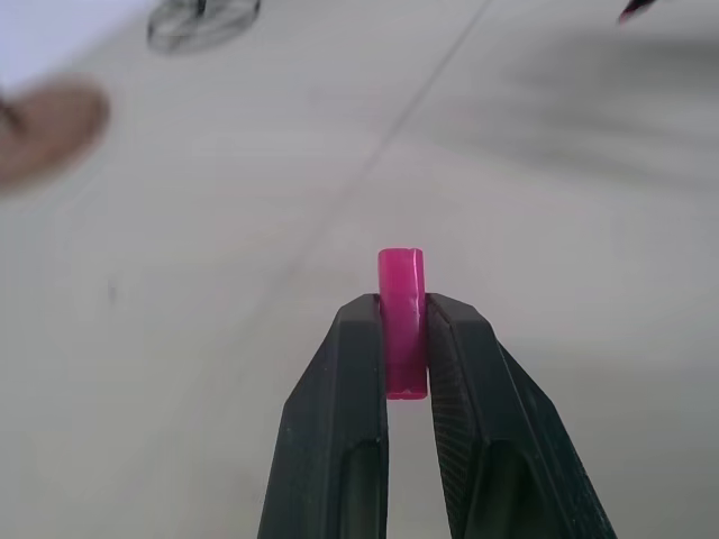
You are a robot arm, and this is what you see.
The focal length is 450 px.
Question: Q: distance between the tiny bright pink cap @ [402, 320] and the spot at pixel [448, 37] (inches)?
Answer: approx 13.6 inches

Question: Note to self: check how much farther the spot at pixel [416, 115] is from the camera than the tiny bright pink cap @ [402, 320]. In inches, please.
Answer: I'd say 8.6 inches.

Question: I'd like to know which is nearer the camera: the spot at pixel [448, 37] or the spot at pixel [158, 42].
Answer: The spot at pixel [448, 37] is the nearer one.

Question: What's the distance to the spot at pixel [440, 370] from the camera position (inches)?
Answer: About 3.1 inches from the camera.

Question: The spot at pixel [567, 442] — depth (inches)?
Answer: Roughly 2.4 inches from the viewpoint.

